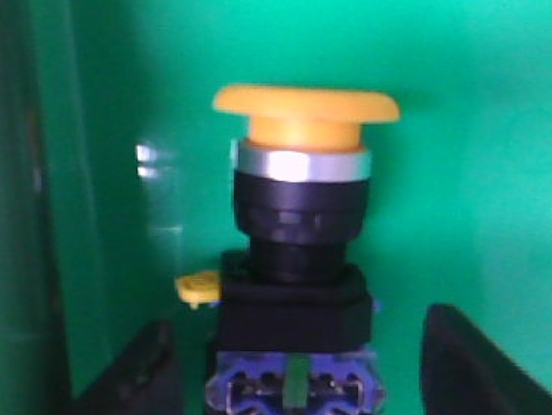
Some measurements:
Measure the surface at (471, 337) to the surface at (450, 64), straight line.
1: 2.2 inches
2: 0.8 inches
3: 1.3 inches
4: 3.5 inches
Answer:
4
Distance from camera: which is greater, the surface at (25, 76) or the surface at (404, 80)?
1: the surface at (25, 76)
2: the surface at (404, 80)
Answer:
2
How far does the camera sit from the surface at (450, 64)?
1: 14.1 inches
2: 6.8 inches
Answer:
2
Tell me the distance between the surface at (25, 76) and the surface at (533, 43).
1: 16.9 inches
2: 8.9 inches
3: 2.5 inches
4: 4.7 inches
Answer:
4
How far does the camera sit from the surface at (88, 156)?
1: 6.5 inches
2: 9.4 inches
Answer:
1
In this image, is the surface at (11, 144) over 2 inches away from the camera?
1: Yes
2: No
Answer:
1
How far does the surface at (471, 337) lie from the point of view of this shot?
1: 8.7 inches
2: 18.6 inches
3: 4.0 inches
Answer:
3
